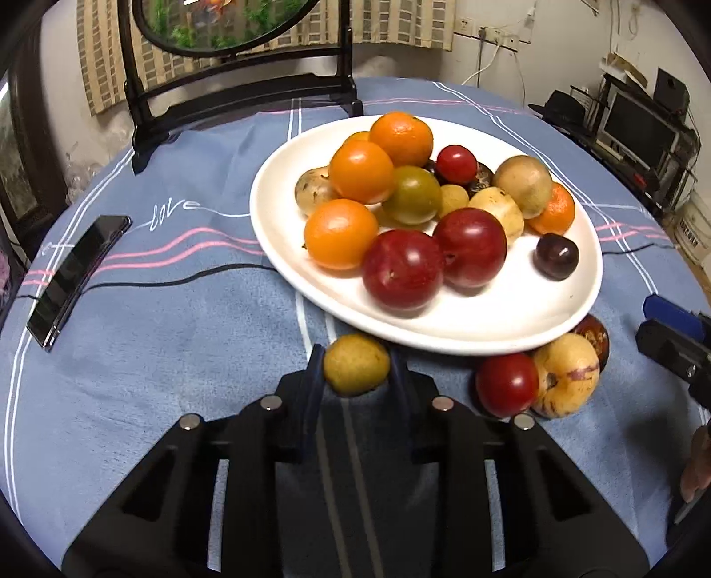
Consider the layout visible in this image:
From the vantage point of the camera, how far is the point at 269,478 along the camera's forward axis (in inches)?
2.02

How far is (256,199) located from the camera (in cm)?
15.0

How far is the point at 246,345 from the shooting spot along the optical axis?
0.425 feet

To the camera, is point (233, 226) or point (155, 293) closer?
point (155, 293)

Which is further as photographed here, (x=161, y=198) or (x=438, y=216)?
(x=161, y=198)

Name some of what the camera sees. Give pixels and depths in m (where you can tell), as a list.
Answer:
- black cable [178,282]
- black phone [76,276]
- small yellow-green fruit [356,365]: 0.106 m
- dark plum [557,257]: 0.135 m
- red fruit [507,385]: 0.093 m
- pale yellow fruit [567,376]: 0.086 m

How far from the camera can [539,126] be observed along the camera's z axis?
0.352 m

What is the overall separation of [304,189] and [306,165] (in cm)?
6.2

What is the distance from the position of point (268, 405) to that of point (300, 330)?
5.5cm

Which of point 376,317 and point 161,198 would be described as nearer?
point 376,317

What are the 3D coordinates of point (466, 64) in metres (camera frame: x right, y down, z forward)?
(0.456, -0.893, 0.786)

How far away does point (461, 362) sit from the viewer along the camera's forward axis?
122 mm

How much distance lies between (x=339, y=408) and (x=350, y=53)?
44.4 cm

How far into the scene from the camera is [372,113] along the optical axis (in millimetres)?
342

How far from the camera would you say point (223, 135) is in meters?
0.302

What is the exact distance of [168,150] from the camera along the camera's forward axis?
30.2 cm

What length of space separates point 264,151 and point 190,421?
10.61 inches

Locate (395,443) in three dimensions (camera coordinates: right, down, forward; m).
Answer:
(0.017, 0.069, 0.101)
